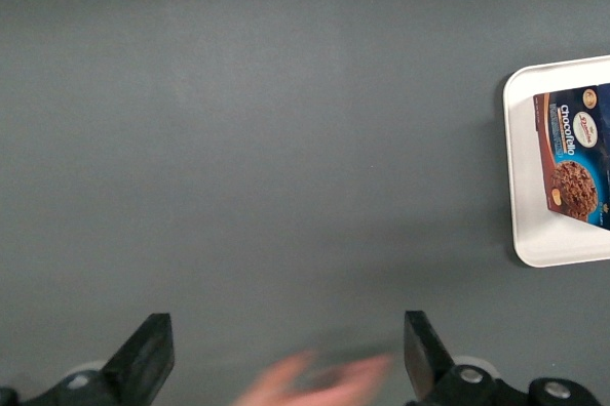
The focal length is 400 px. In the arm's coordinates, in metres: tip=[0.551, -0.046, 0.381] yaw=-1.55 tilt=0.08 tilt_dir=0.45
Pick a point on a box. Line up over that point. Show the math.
Box: at (585, 125)
Going straight down, the gripper lands at: (311, 202)
Offset right in the picture ≈ 0.259 m
Offset up in the picture ≈ 0.084 m
Picture right, in the arm's axes = (cos(yaw), sin(yaw)) = (cos(-1.55), sin(-1.55)) = (0.021, -1.000)
Picture up, in the arm's axes = (-sin(yaw), cos(yaw)) = (1.000, 0.021)
Move = offset right * picture right + offset up * picture up = 0.259 * (0.021, -1.000) + 0.084 * (1.000, 0.021) = (0.089, -0.257) m
Target = tip + move = (0.551, -0.046) + (0.089, -0.257) = (0.640, -0.303) m
Length of the move = sqrt(0.089^2 + (-0.257)^2) = 0.272 m
Already lined up (within 0.02 m)? 0.272 >= 0.02, so no
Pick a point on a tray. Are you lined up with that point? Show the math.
Tray: at (549, 238)
Going straight down, the gripper lands at: (311, 202)
Offset right in the picture ≈ 0.294 m
Offset up in the picture ≈ -0.049 m
Picture right, in the arm's axes = (cos(yaw), sin(yaw)) = (cos(-1.55), sin(-1.55)) = (0.021, -1.000)
Picture up, in the arm's axes = (-sin(yaw), cos(yaw)) = (1.000, 0.021)
Move = offset right * picture right + offset up * picture up = 0.294 * (0.021, -1.000) + (-0.049) * (1.000, 0.021) = (-0.043, -0.295) m
Target = tip + move = (0.551, -0.046) + (-0.043, -0.295) = (0.508, -0.341) m
Length of the move = sqrt((-0.043)^2 + (-0.295)^2) = 0.298 m
Lined up (within 0.02 m)? 0.298 >= 0.02, so no
